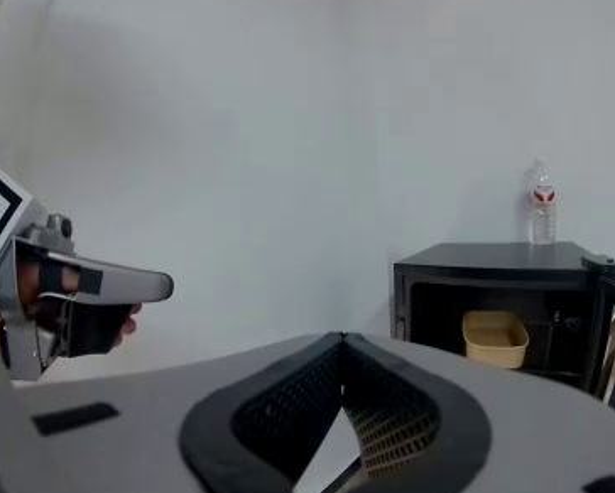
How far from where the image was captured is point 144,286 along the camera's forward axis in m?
0.201

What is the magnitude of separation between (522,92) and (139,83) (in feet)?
3.137

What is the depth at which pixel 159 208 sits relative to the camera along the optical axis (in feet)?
1.621

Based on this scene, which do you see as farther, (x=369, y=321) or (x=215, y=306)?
(x=369, y=321)

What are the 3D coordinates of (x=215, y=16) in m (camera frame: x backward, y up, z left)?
(-0.507, 0.589, 0.268)

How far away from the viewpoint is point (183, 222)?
52.9 cm

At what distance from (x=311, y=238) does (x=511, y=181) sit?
61.2cm

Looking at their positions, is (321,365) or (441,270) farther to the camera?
(441,270)

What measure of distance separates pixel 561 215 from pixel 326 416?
0.756 meters

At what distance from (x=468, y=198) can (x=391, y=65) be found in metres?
0.548

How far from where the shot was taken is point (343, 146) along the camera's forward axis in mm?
884

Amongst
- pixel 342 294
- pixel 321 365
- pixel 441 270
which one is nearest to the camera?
pixel 321 365

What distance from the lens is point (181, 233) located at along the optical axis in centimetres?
52.8

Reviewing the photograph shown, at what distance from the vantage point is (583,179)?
407 millimetres

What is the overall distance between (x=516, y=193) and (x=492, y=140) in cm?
16.6

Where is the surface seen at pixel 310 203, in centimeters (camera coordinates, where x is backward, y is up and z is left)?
(-77.8, 13.2, -0.6)

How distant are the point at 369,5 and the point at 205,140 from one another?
0.877 meters

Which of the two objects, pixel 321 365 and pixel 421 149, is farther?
pixel 421 149

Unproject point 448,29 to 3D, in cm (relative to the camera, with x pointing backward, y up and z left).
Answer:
(-56.7, 70.2, -43.6)

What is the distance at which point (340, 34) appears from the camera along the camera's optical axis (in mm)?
844

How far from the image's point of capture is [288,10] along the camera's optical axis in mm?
657

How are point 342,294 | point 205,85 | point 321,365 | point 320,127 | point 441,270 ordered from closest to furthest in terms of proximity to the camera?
1. point 321,365
2. point 441,270
3. point 205,85
4. point 320,127
5. point 342,294

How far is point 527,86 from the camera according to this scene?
458mm
